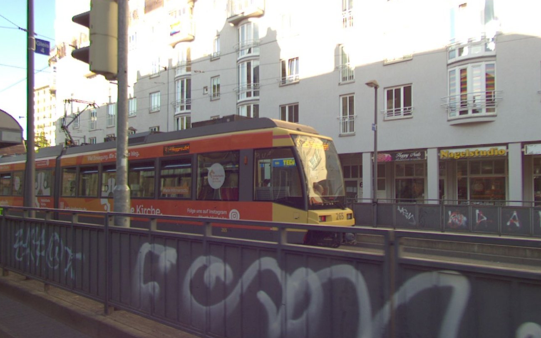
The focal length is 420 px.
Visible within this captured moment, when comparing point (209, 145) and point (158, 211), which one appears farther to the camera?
point (158, 211)

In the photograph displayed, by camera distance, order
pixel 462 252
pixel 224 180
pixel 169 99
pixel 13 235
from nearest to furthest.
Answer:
pixel 13 235 < pixel 462 252 < pixel 224 180 < pixel 169 99

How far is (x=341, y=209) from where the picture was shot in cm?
1020

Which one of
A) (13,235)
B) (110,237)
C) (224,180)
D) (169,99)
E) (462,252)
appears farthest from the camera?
(169,99)

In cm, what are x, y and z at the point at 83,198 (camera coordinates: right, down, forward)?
(-698, 108, 1528)

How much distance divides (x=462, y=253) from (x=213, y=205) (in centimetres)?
605

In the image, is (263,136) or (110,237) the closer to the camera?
(263,136)

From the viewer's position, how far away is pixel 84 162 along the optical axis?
15.6 m

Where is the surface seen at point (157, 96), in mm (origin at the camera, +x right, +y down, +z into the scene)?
(-9176, -5674, 33390)

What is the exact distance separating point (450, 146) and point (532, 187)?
177 inches

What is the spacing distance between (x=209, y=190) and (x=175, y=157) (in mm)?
1848

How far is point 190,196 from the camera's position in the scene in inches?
475

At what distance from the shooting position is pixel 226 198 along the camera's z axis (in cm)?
1093

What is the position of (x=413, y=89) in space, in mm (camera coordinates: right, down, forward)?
(7672, -4174, 22756)

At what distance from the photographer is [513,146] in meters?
17.5

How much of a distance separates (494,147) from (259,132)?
15266 mm

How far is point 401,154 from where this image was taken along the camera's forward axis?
20.6 m

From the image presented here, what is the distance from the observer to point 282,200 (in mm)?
9859

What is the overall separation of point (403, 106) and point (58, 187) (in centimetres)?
1875

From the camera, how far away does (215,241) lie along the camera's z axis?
10.6 m

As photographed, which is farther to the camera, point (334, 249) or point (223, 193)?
point (223, 193)

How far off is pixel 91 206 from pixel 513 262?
43.3 ft

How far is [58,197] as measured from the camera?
16935mm
